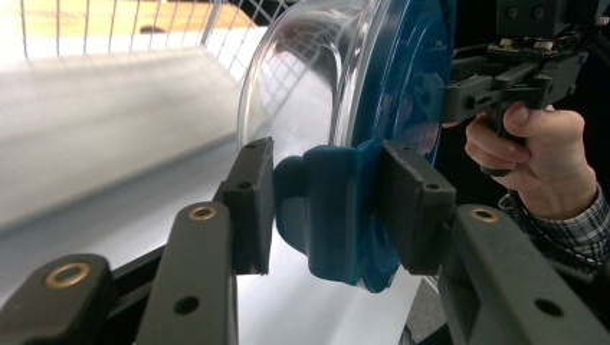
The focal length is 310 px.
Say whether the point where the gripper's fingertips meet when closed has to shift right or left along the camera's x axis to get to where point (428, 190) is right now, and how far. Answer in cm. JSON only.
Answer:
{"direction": "right", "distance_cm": 2.1}

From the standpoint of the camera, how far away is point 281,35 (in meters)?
0.152

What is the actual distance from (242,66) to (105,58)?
0.613 feet

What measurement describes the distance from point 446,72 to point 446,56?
10mm

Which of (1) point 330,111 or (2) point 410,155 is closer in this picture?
(2) point 410,155

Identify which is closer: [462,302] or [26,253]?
[462,302]

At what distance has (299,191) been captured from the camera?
11.0cm

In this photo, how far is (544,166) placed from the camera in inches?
9.89

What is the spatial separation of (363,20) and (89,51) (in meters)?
0.348

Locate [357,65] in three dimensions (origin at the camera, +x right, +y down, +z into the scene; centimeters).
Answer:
(1.8, -3.8, 11.0)

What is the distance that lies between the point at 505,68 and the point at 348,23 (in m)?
0.175

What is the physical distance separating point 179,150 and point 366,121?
262 mm

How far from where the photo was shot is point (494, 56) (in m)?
0.243

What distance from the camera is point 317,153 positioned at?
99 millimetres

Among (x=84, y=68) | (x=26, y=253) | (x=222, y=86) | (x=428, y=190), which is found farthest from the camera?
(x=222, y=86)

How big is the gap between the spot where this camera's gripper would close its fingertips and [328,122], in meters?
0.022

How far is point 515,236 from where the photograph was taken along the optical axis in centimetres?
6.7

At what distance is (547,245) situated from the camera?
31.6 cm

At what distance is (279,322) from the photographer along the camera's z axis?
284mm

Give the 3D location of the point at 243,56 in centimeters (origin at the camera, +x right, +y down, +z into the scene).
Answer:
(-9.6, -18.1, 48.6)

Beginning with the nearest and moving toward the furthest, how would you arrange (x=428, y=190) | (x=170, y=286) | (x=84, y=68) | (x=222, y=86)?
(x=170, y=286)
(x=428, y=190)
(x=84, y=68)
(x=222, y=86)

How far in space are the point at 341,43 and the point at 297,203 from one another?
6.4 cm

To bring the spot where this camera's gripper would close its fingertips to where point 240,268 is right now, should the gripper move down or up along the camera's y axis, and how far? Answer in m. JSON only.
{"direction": "down", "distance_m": 0.024}

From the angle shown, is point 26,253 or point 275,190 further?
point 26,253

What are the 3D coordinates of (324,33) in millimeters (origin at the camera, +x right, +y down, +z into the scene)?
(8, -59, 132)

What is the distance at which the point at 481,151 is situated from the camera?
0.268 metres

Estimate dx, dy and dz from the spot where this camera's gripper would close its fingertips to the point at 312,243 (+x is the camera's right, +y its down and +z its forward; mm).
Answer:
(-7, 24, 2)
